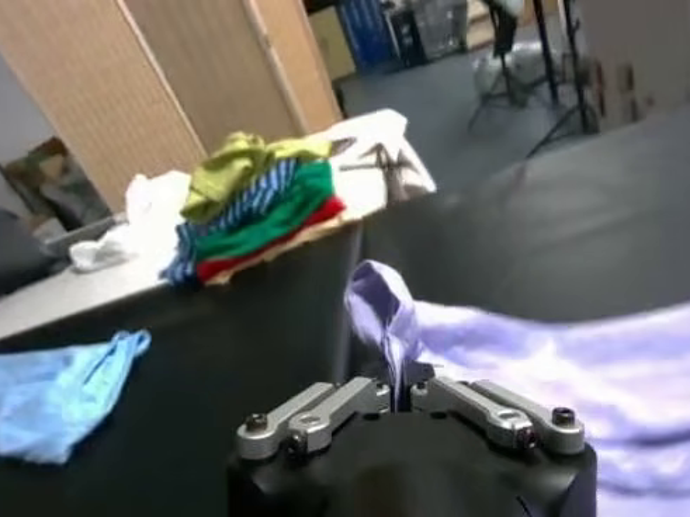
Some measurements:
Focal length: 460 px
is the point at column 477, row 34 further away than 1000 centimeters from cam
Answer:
no
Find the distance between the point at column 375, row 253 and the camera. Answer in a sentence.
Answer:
As far as I can tell, the point at column 375, row 253 is 53.1 centimeters from the camera.
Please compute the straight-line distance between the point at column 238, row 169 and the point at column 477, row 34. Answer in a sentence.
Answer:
The point at column 238, row 169 and the point at column 477, row 34 are 522.1 centimeters apart.
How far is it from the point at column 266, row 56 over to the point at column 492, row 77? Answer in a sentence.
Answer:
The segment joining the point at column 266, row 56 and the point at column 492, row 77 has a length of 220.2 centimeters.
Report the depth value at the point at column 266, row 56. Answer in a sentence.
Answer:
Measured from the camera, the point at column 266, row 56 is 192.3 centimeters away.
